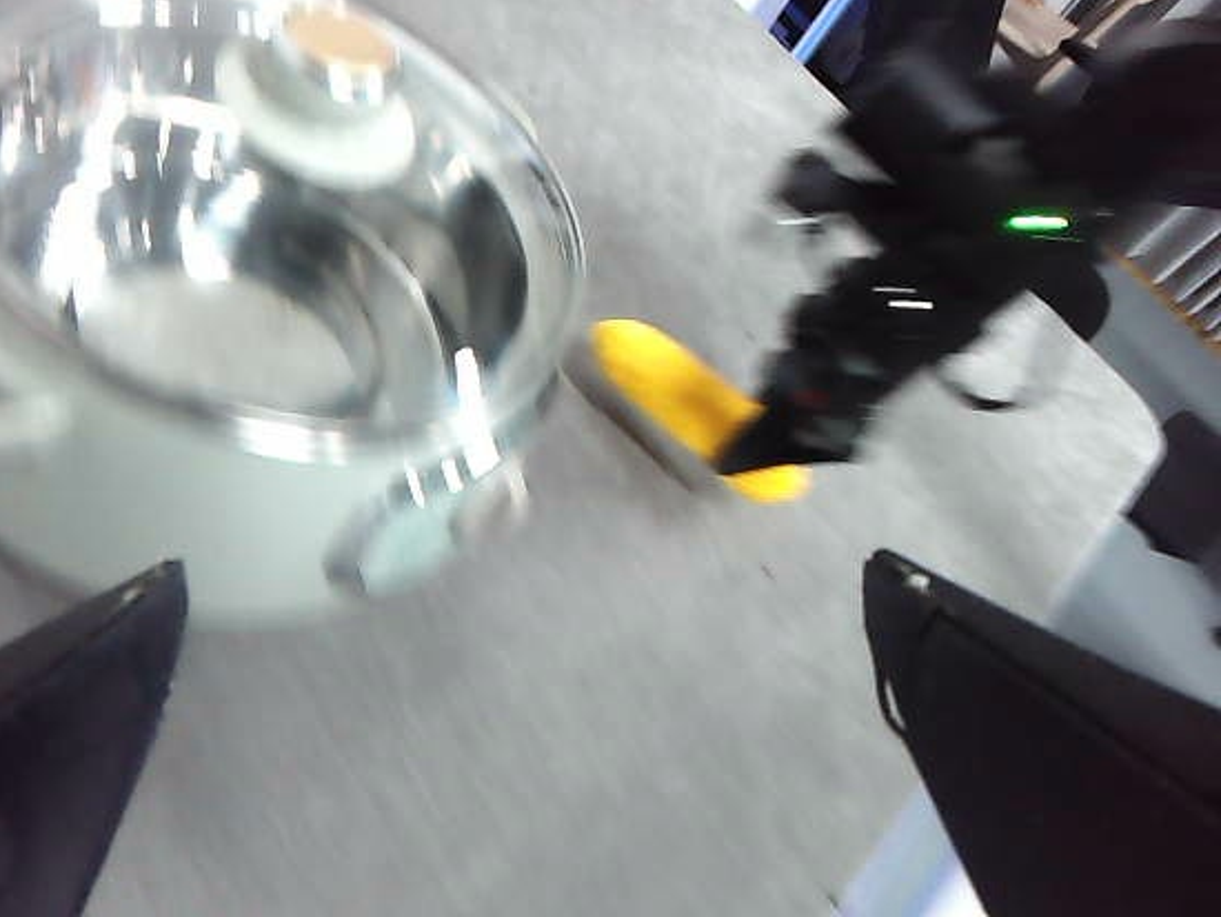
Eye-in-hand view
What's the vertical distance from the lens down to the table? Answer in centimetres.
The camera is at 39.0 cm.

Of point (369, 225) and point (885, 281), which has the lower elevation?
It's point (369, 225).

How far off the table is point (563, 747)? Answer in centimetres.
Its height is 0.0 cm.

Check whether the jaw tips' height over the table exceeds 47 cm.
no

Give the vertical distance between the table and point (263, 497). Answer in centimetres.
It's 11.3 cm up.

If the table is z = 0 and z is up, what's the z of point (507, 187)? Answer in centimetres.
Its height is 13.0 cm.

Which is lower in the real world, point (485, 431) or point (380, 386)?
Point (380, 386) is lower.

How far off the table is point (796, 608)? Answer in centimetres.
Its height is 0.0 cm.

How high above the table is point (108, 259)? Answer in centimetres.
Its height is 4.3 cm.

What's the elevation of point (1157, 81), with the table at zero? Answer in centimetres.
Its height is 30.1 cm.

